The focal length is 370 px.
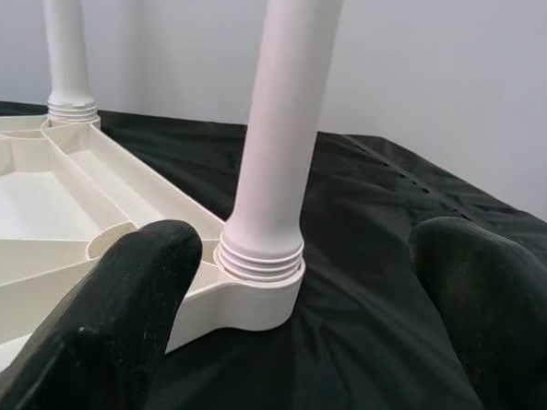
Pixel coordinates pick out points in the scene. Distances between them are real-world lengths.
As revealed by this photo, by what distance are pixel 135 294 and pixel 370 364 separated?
185 mm

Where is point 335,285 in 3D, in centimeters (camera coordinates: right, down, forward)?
(4.6, 5.9, 27.6)

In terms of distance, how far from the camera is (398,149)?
2.459ft

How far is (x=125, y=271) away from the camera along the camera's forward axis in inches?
2.65

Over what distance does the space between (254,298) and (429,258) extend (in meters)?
0.13

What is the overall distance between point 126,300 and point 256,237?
0.14 m

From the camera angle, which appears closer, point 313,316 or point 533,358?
point 533,358

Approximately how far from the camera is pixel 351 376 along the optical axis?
204 mm

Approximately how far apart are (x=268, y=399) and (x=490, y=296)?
0.472 ft

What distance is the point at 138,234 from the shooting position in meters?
0.08

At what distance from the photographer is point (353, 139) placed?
741 millimetres

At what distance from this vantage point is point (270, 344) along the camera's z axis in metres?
0.21

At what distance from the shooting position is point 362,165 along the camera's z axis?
610 millimetres

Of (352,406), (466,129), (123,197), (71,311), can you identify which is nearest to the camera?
(71,311)

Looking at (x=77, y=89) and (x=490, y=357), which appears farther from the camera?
(x=77, y=89)

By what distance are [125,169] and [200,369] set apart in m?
0.23

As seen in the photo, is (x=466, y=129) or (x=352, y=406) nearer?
(x=352, y=406)

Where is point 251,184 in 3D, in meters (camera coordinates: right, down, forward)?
(-0.012, -0.011, 0.198)

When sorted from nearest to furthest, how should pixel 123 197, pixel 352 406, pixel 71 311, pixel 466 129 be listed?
pixel 71 311 → pixel 352 406 → pixel 123 197 → pixel 466 129

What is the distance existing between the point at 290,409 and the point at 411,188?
409 millimetres

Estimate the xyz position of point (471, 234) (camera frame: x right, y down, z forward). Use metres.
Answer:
(0.043, 0.006, 0.081)

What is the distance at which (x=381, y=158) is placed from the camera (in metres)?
0.67

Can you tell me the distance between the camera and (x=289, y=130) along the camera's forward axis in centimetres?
18.4
